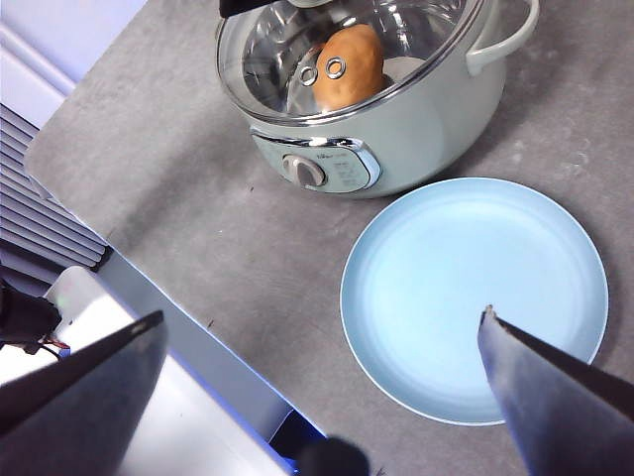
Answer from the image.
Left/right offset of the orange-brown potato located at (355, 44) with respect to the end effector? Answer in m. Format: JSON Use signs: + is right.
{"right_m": 0.027}

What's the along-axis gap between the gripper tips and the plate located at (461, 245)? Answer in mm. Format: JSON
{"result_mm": 244}

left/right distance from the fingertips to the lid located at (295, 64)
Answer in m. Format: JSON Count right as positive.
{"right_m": -0.030}

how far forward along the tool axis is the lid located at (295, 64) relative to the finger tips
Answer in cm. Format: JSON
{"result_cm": 39.4}

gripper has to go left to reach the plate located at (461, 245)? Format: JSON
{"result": false}

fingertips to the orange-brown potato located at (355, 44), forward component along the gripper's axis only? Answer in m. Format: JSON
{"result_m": 0.316}

